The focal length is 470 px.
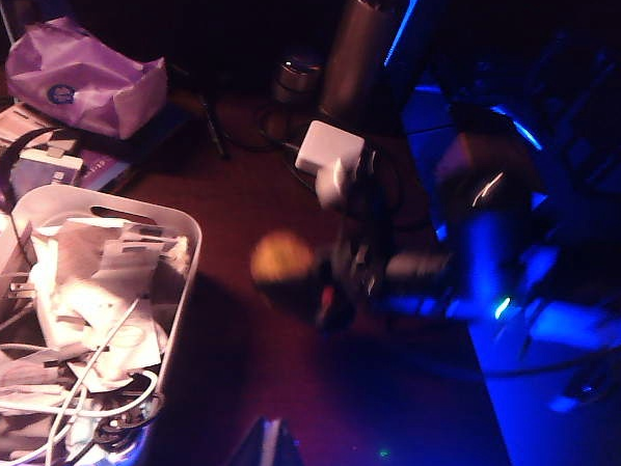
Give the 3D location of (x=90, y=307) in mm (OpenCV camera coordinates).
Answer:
(-174, 59, 376)

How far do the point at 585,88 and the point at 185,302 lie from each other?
2.04 metres

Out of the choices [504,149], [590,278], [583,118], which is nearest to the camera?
[590,278]

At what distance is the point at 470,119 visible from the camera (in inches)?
29.19

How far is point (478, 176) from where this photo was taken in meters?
0.31

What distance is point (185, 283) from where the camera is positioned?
426mm

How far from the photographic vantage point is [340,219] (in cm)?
59.1

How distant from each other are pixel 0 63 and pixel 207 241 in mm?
358

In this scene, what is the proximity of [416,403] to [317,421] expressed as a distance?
10.7cm

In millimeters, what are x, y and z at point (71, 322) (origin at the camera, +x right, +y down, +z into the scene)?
(-187, 70, 372)

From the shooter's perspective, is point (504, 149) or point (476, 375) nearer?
point (476, 375)

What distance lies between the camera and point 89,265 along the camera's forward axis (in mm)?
380

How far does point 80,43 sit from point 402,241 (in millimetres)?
427

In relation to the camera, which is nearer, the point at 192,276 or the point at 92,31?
the point at 192,276

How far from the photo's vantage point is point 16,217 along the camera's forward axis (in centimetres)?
39.5

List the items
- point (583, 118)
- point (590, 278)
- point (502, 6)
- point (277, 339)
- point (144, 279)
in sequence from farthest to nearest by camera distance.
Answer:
point (583, 118) → point (502, 6) → point (277, 339) → point (144, 279) → point (590, 278)

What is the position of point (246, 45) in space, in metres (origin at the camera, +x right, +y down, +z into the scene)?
(-0.091, -0.267, 0.676)

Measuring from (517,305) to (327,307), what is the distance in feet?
0.43

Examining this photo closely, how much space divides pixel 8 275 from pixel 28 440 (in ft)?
0.43

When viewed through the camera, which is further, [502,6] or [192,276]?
[502,6]

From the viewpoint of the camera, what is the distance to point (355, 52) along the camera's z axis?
0.60 meters

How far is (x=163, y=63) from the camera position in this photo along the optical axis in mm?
543

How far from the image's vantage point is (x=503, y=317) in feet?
1.07
